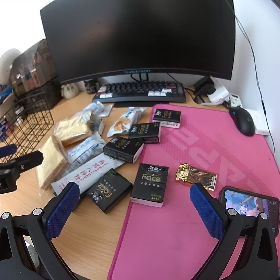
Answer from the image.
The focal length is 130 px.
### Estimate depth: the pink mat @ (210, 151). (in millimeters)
244mm

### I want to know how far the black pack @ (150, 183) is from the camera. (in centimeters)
18.7cm

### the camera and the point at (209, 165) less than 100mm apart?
No

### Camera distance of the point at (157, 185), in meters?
0.184m

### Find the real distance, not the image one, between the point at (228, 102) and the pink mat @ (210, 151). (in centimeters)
24.2cm

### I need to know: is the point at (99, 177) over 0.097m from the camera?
Yes

